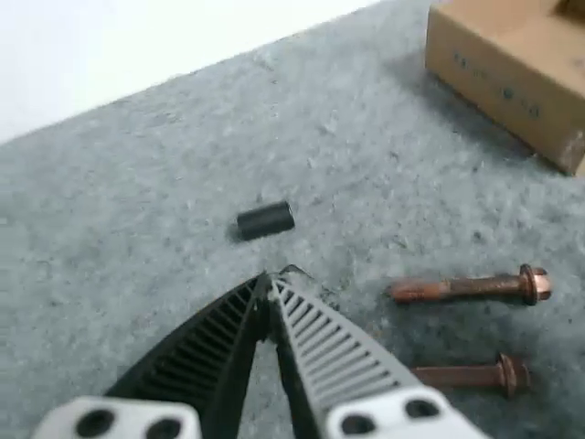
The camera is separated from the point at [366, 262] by 23.7 centimetres.
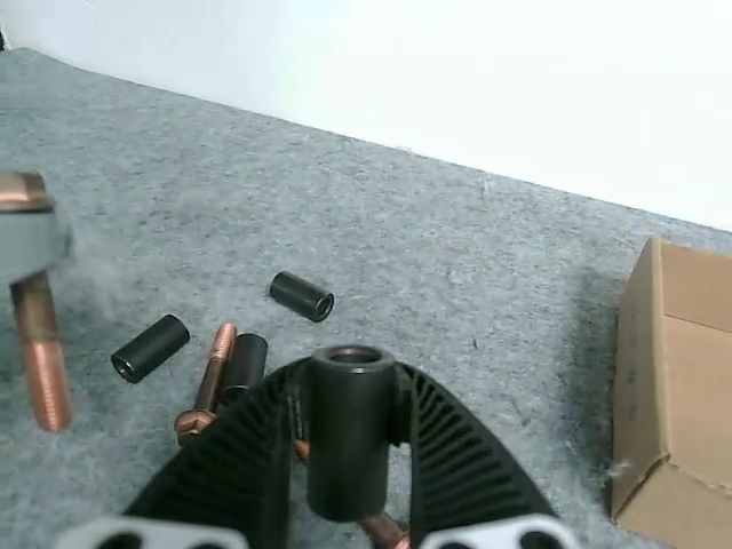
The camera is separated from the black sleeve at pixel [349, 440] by 10.4 centimetres.
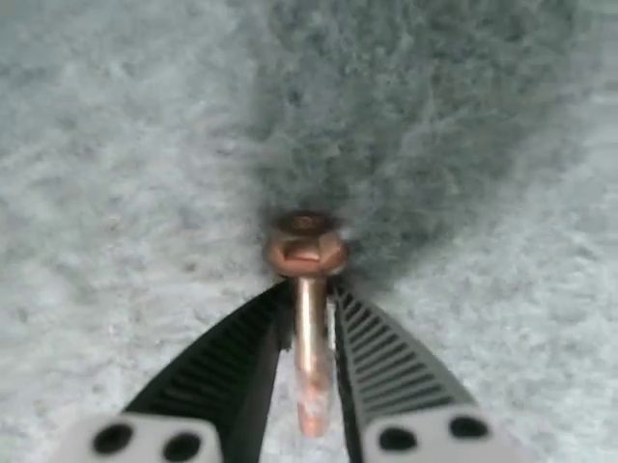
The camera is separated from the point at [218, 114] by 11.1 centimetres.
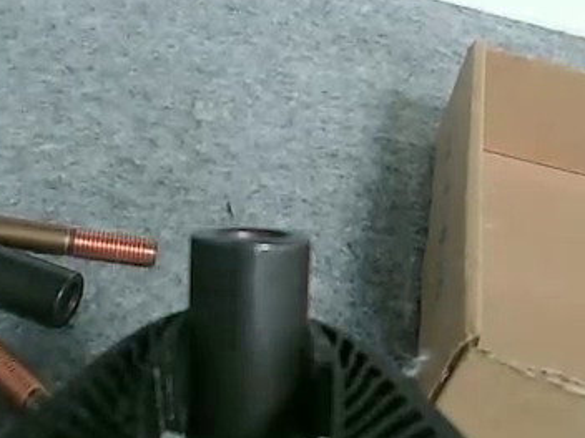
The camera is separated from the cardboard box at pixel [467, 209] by 22.2 centimetres.
